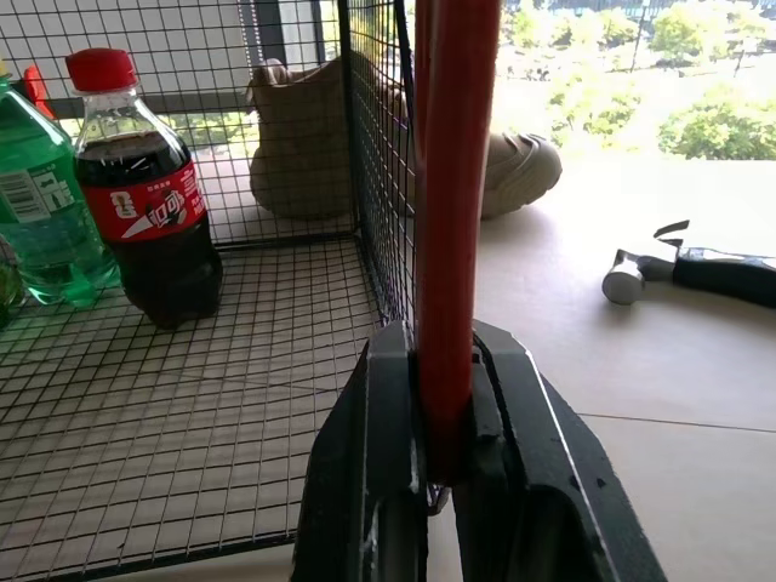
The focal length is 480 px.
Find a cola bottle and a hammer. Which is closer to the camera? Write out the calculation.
Cola bottle: pixel (142, 194), depth ~ 25.2 cm
Hammer: pixel (702, 273), depth ~ 32.1 cm
Comparison: 25.2 < 32.1
Answer: cola bottle
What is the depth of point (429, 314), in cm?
6.3
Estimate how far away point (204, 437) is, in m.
0.235
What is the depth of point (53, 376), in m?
0.276
